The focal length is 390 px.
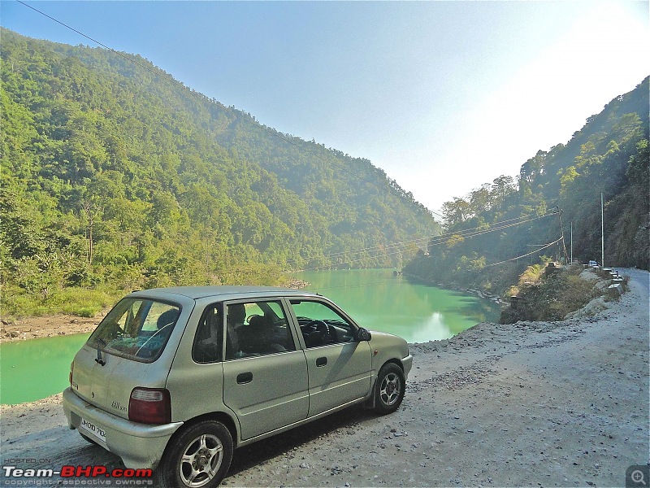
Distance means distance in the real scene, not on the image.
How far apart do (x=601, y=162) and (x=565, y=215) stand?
8.15 metres

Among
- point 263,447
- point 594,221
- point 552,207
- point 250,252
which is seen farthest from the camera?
point 250,252

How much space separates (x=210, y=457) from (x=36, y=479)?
4.70ft

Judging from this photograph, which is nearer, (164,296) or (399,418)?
(164,296)

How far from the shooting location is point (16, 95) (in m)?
68.7

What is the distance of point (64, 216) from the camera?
44906 millimetres

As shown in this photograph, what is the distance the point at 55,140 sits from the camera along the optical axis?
62750mm

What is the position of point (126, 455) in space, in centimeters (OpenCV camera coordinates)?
(-127, 135, 251)

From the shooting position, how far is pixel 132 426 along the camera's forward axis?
248 centimetres

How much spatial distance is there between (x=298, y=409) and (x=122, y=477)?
137 centimetres

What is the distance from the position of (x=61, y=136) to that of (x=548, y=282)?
72883 millimetres

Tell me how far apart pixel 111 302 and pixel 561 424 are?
38254 millimetres

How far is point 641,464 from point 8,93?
89734 mm

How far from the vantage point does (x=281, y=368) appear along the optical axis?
3.16 metres

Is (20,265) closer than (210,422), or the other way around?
(210,422)

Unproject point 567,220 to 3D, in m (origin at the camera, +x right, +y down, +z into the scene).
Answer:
(31.89, -3.04, 51.38)

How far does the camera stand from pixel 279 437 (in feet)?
11.9

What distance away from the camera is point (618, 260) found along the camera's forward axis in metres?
31.4

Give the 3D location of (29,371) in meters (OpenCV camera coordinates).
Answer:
(-15.93, 6.86, 21.08)

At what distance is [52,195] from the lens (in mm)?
50438

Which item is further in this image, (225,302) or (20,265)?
(20,265)

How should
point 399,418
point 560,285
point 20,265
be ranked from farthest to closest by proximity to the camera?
point 20,265 > point 560,285 > point 399,418

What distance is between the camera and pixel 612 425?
13.2 feet
